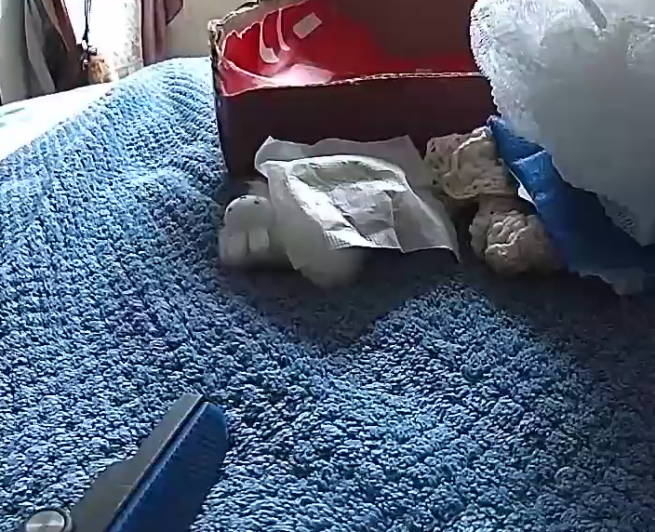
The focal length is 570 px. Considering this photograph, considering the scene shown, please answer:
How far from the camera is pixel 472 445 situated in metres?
0.104

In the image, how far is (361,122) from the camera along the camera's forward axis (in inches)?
8.35

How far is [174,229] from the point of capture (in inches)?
7.93

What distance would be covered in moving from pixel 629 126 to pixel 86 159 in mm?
262

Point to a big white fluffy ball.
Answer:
(640, 92)

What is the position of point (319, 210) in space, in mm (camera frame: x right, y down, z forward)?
(-2, -15, 160)

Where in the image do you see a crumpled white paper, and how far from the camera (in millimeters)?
[353,195], 167 millimeters

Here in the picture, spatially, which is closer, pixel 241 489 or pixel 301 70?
pixel 241 489

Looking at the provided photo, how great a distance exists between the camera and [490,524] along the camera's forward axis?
0.087 metres

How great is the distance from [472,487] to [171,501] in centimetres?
5.2

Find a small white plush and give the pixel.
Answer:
[249, 235]

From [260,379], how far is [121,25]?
1997 mm

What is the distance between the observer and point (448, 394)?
0.388ft

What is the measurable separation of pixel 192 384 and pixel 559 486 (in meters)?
0.084

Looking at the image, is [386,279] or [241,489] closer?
[241,489]

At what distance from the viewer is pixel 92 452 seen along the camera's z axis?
0.113m

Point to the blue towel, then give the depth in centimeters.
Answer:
(426, 483), 9.6 centimeters

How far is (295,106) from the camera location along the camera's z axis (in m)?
0.213

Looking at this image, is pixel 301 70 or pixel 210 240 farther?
pixel 301 70

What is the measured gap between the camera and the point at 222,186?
231 mm

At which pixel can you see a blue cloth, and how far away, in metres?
(577, 223), 0.136 metres

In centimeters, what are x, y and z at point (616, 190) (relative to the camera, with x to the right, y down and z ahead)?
(6.9, -1.8, 12.6)

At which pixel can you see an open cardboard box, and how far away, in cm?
(370, 92), 20.4 cm
